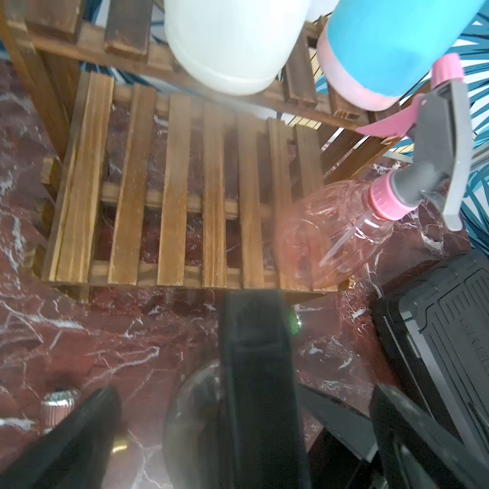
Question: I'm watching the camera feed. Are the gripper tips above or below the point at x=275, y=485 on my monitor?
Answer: Above.

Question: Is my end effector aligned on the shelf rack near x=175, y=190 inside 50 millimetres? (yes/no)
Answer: No.

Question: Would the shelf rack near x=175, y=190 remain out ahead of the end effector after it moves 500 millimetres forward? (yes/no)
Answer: No.

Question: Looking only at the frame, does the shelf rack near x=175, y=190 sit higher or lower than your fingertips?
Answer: Higher.

